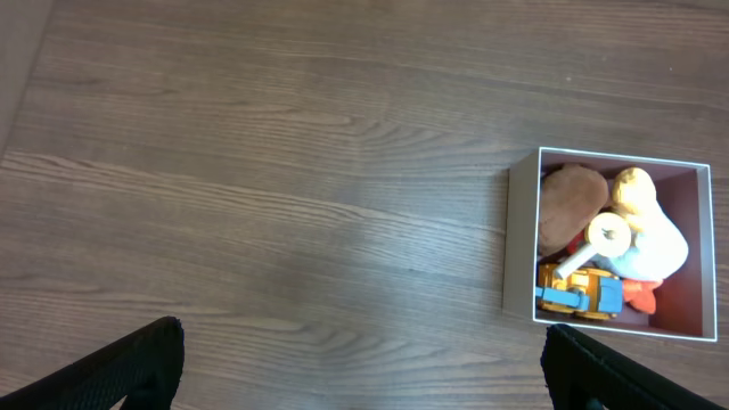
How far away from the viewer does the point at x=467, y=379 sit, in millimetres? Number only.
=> 462
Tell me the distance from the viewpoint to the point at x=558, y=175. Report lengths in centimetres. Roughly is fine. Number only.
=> 44
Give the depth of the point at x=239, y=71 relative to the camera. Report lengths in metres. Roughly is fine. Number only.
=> 0.53
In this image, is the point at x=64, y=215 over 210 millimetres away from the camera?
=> yes
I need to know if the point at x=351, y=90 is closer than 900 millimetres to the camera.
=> yes
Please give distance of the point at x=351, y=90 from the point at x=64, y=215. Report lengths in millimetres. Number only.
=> 428
